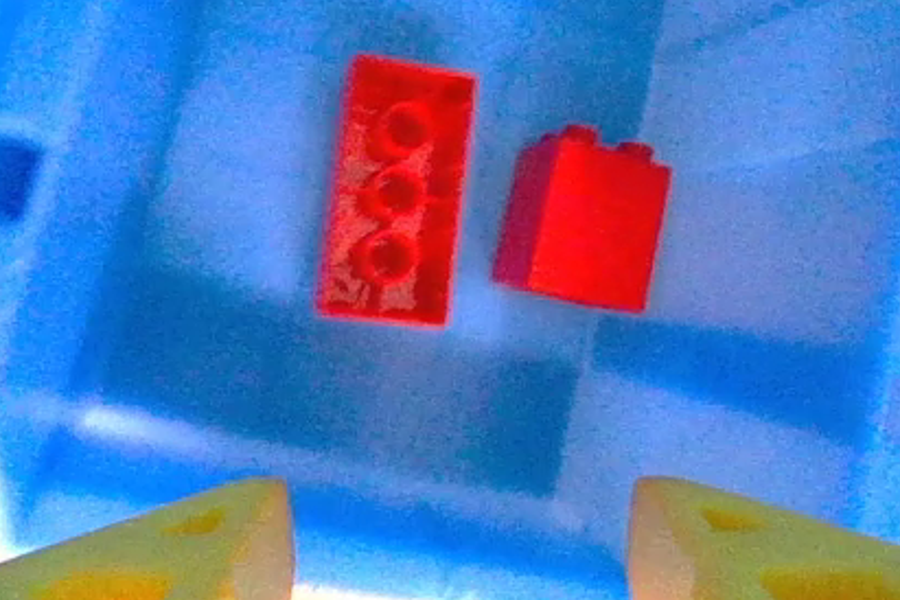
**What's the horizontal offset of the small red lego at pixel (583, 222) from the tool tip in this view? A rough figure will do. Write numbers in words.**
Right by three centimetres

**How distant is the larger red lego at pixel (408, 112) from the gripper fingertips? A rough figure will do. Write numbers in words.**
Thirteen centimetres

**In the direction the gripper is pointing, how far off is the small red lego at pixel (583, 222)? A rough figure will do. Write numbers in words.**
Twelve centimetres

